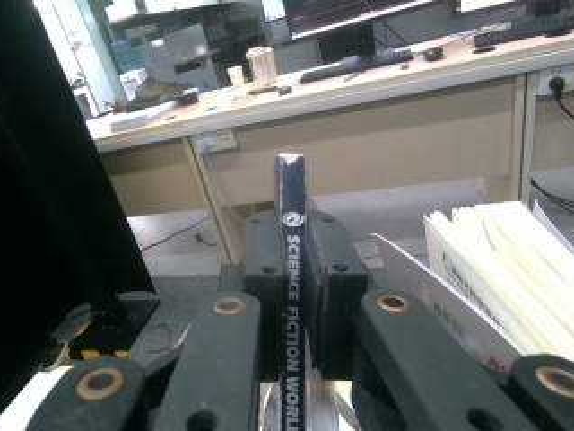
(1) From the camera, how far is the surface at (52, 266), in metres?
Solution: Around 1.497 m
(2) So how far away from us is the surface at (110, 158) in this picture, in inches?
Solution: Around 66.7 in
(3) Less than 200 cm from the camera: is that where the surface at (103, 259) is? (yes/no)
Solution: Yes
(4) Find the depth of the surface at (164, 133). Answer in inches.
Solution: Around 61.6 in
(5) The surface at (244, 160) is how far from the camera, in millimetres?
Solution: Around 1581 mm
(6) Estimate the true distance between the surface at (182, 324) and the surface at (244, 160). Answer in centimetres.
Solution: Around 71.6 cm
